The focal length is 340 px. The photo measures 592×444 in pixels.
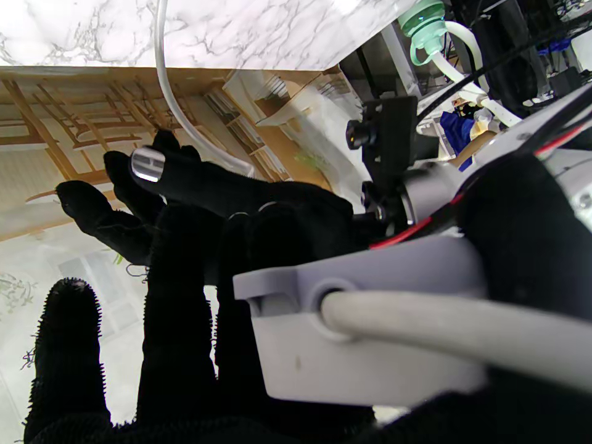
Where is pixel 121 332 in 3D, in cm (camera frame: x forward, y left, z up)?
(52.7, 29.1, -18.5)

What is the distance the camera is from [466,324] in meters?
0.051

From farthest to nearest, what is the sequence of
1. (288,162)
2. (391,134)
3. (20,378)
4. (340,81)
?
(340,81) → (288,162) → (20,378) → (391,134)

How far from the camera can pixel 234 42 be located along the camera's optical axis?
0.557 m

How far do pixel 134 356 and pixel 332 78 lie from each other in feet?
3.885

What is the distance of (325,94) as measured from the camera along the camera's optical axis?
1.287 metres

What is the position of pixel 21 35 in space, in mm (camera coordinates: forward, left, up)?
(335, 302, 207)

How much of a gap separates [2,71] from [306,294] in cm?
93.1

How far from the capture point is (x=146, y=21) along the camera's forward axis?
16.15 inches

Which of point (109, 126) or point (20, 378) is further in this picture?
point (109, 126)

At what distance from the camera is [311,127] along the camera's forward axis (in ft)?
4.139

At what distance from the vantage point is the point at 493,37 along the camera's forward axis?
845mm

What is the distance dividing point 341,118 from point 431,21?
562 mm

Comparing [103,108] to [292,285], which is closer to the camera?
[292,285]

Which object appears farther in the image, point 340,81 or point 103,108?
point 340,81

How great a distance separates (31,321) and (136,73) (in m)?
0.700

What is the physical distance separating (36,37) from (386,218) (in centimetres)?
43.0

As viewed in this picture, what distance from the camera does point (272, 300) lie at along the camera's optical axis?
0.228ft

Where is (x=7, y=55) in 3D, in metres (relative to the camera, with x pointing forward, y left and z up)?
(0.351, 0.336, 0.195)

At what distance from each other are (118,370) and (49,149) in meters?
0.435

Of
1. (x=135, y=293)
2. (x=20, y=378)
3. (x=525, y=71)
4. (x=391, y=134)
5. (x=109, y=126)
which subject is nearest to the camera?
(x=391, y=134)

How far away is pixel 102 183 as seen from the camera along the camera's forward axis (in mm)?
627

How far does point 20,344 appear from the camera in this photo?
43.8cm
